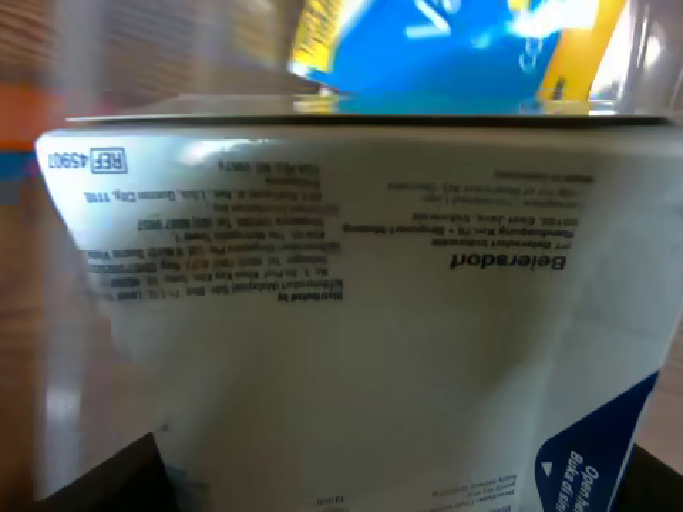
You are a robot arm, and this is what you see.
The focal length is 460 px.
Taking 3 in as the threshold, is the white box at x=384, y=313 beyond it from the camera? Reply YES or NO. NO
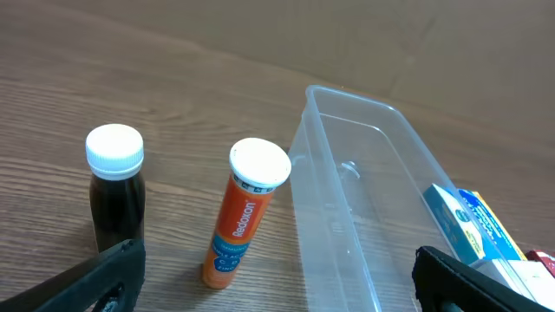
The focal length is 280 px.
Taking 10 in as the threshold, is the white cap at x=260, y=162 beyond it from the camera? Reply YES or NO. NO
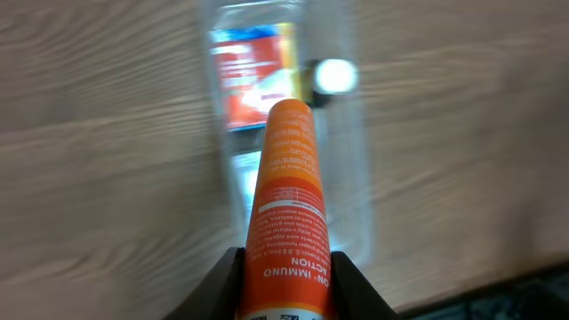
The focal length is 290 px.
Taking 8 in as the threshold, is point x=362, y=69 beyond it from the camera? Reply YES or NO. YES
